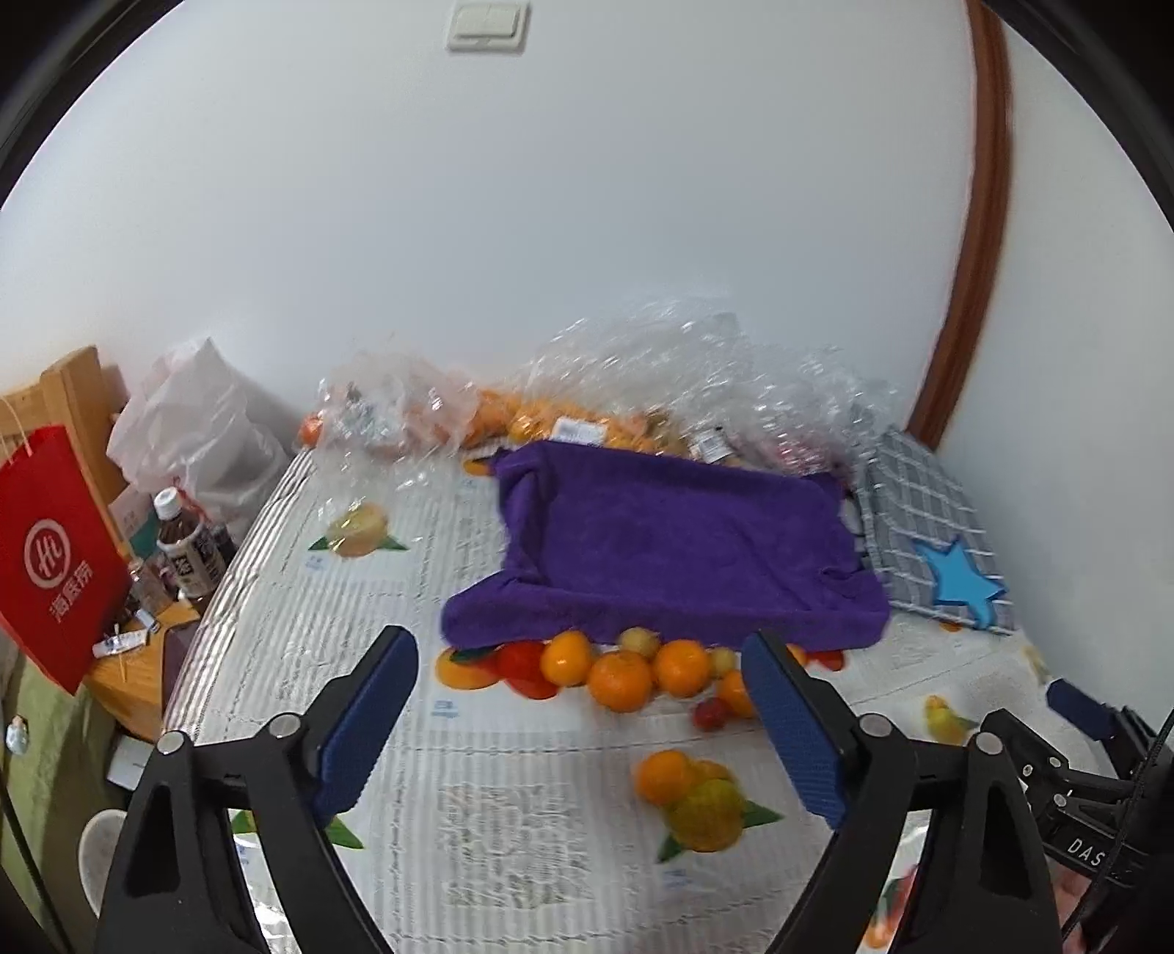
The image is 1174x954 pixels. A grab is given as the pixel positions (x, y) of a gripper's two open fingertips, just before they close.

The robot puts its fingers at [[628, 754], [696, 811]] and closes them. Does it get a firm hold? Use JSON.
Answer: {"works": true}

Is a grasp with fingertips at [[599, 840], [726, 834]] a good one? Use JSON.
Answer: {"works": false, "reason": "misses"}

